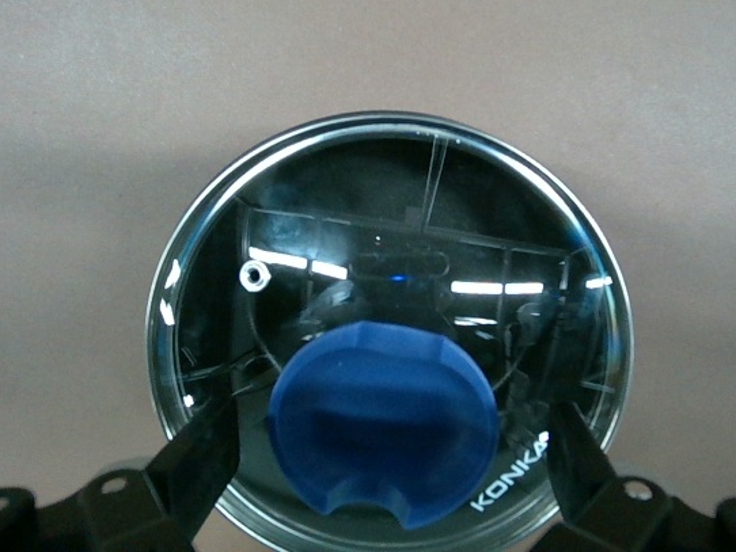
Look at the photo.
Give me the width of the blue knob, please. 0.060m
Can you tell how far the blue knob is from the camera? 0.136m
